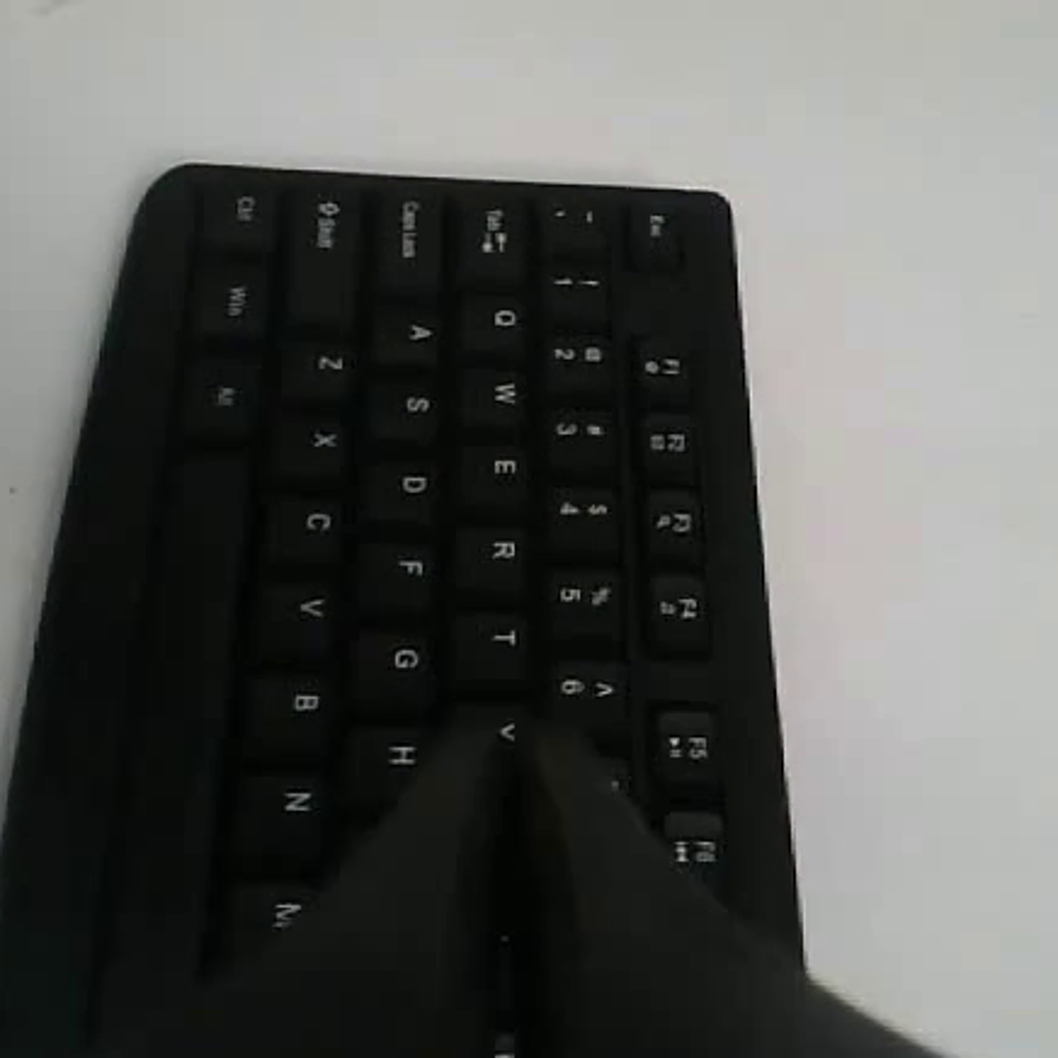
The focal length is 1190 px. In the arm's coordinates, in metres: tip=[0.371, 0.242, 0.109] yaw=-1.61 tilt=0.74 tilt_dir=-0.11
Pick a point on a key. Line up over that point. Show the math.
Key: pixel (326, 217)
Going straight down, the gripper lands at: (441, 933)
Error right in the picture ≈ -0.032 m
Error up in the picture ≈ 0.153 m
Picture right, in the arm's axes = (cos(yaw), sin(yaw)) = (cos(-1.61), sin(-1.61)) = (-0.039, -0.999)
Picture up, in the arm's axes = (-sin(yaw), cos(yaw)) = (0.999, -0.039)
Move = error right × picture right + error up × picture up = -0.032 × (-0.039, -0.999) + 0.153 × (0.999, -0.039) = (0.154, 0.026) m
New position = tip + move = (0.371, 0.242) + (0.154, 0.026) = (0.525, 0.268) m
Length of the move = √(0.154² + 0.026²) = 0.156 m
Lined up to begin with (within 0.02 m)? 0.156 ≥ 0.02, so no
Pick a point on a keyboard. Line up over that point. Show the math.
Keyboard: pixel (416, 454)
Going straight down, the gripper lands at: (441, 933)
Error right in the picture ≈ -0.010 m
Error up in the picture ≈ 0.094 m
Picture right, in the arm's axes = (cos(yaw), sin(yaw)) = (cos(-1.61), sin(-1.61)) = (-0.039, -0.999)
Picture up, in the arm's axes = (-sin(yaw), cos(yaw)) = (0.999, -0.039)
Move = error right × picture right + error up × picture up = -0.010 × (-0.039, -0.999) + 0.094 × (0.999, -0.039) = (0.094, 0.006) m
New position = tip + move = (0.371, 0.242) + (0.094, 0.006) = (0.465, 0.248) m
Length of the move = √(0.094² + 0.006²) = 0.094 m
Lined up to begin with (within 0.02 m)? 0.094 ≥ 0.02, so no
